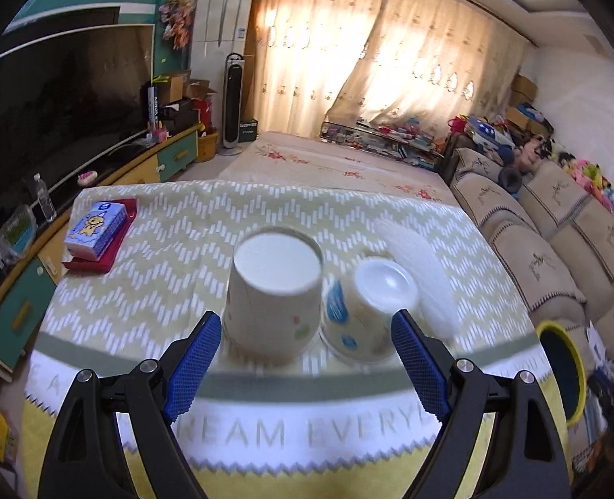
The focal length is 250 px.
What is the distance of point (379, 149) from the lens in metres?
2.213

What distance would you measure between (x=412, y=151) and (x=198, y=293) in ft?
8.255

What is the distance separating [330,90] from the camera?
7.258 ft

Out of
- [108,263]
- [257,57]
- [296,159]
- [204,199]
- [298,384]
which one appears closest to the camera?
[298,384]

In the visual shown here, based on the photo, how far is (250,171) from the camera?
1.542 metres

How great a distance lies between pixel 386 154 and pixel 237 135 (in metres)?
1.432

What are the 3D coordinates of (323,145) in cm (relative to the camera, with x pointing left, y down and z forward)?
(-15.1, -95.7, 215.5)

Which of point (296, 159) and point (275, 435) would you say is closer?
point (275, 435)

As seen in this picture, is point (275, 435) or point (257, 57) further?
point (257, 57)

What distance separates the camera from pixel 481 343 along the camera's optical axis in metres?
0.207

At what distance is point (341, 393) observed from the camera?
0.161 meters

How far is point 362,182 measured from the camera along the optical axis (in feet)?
5.427

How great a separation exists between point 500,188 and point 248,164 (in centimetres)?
192.2

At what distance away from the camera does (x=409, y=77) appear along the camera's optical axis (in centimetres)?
195.9

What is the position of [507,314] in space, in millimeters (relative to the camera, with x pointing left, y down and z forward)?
(-270, 86, 243)

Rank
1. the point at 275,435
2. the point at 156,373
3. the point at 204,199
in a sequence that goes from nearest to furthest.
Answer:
the point at 156,373
the point at 275,435
the point at 204,199

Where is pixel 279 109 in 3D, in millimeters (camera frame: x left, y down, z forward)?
(290, -1511, 2368)

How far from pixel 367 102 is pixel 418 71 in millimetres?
693

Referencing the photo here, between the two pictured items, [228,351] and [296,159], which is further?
[296,159]

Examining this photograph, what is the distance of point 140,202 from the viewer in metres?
0.261

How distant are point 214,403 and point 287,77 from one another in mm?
2763

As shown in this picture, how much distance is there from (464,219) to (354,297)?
0.306 meters

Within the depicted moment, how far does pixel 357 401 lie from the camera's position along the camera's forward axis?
0.157 m
